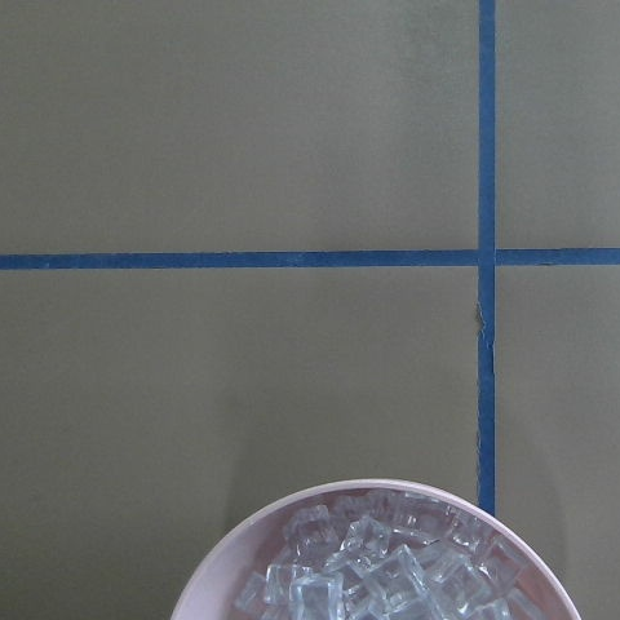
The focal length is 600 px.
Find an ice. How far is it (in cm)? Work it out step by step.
Pixel: (317, 599)
Endpoints: (289, 597), (341, 597)
Apparent size = 341 - 289 = 52 px
Actual size ≈ 2.7 cm
Distance = focal length × actual size / apparent size = 600 × 2.7 / 52 = 31.2 cm
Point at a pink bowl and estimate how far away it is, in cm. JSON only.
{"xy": [251, 545], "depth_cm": 31.0}
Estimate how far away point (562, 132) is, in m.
0.371
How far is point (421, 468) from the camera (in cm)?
36.6
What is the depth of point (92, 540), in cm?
38.4
